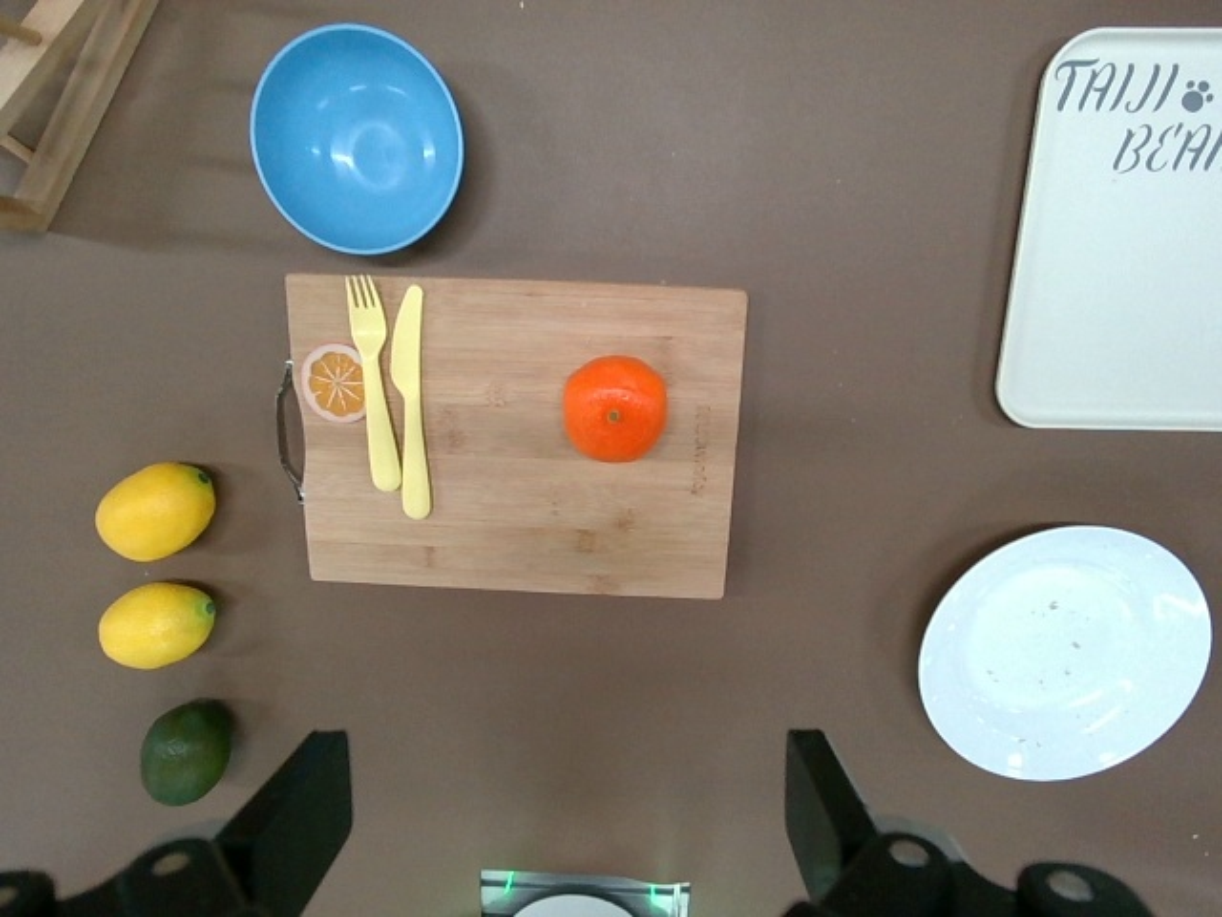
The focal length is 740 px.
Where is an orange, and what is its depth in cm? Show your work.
Pixel: (617, 392)
Opposite edges: (614, 356), (614, 461)
Apparent size = 461 - 356 = 105 px
True size ≈ 7.0 cm
Depth = focal length × true size / apparent size = 740 × 7.0 / 105 = 49.3 cm
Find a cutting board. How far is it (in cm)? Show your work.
Pixel: (531, 516)
Opposite edges: (302, 425), (734, 445)
Apparent size = √((734 - 302)² + (445 - 425)²) = 432 px
True size ≈ 32.1 cm
Depth = focal length × true size / apparent size = 740 × 32.1 / 432 = 55.0 cm
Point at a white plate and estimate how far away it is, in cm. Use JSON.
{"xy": [1066, 650], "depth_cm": 59.9}
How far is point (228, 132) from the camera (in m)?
0.507
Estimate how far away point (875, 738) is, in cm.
62.6
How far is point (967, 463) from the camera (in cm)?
56.2
